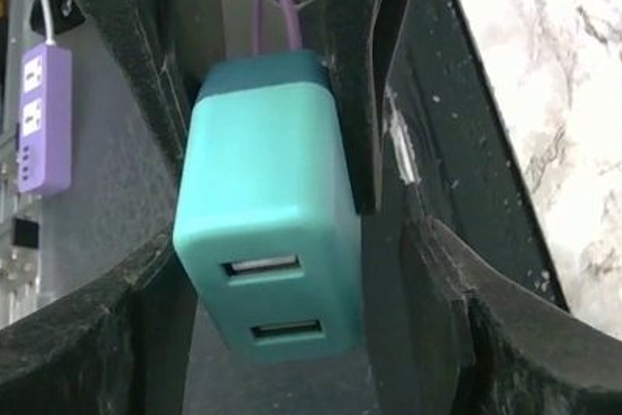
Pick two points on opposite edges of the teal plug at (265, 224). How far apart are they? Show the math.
Actual size: about 5.6 cm
Opposite edges: (237, 60), (289, 359)
Size in the image = sqrt((289 - 237)^2 + (359 - 60)^2) = 303 px
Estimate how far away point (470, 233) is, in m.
0.402
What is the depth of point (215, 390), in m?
0.491
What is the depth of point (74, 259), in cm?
65.8
